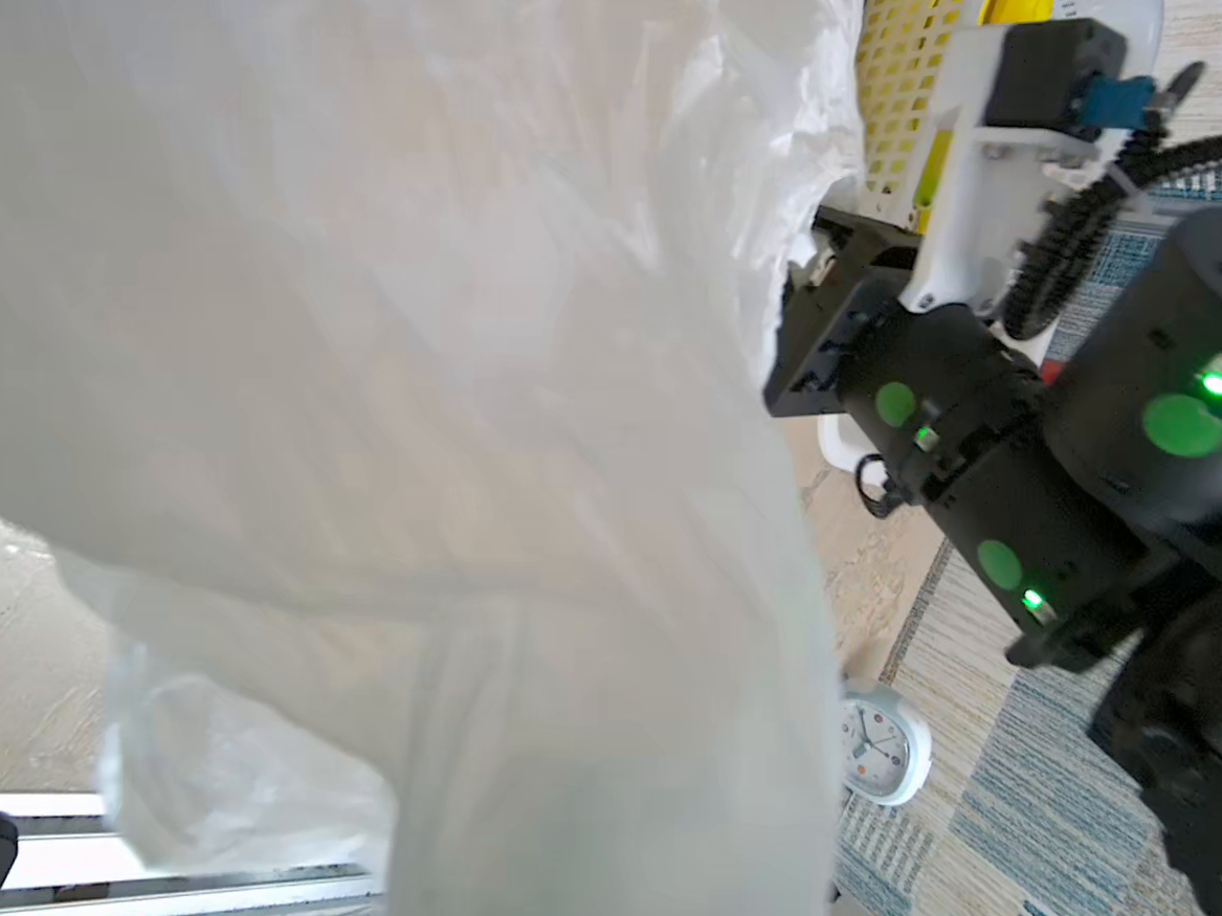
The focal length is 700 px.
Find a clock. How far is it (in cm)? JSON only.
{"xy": [888, 744], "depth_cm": 69.4}
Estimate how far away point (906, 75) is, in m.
0.408
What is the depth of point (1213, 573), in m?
0.180
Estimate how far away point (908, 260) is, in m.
0.260
